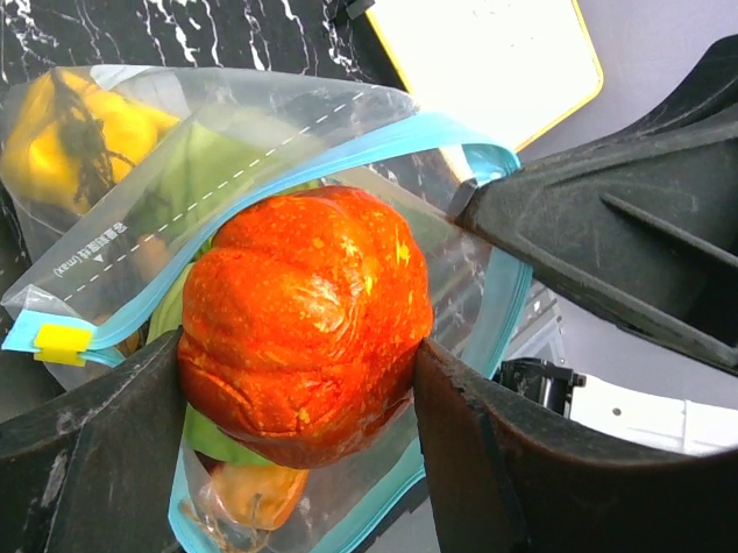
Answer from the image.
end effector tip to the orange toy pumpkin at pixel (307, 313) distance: 0.04 metres
